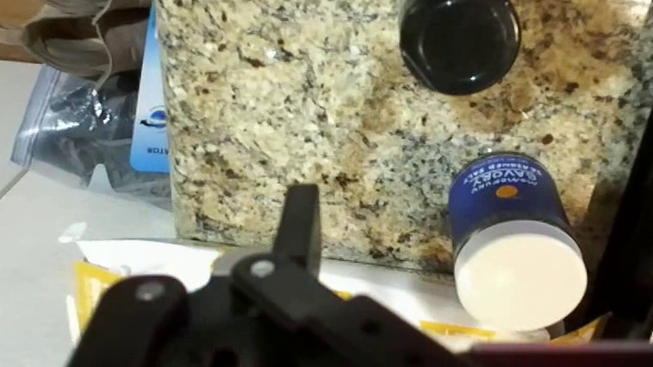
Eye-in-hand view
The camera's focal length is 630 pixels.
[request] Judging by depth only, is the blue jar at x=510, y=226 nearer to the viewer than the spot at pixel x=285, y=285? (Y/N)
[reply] N
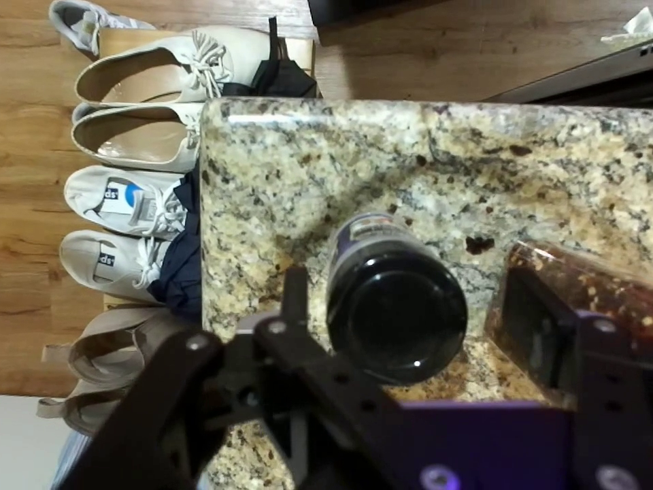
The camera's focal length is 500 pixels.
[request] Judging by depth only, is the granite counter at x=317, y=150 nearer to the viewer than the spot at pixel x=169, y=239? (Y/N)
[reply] Y
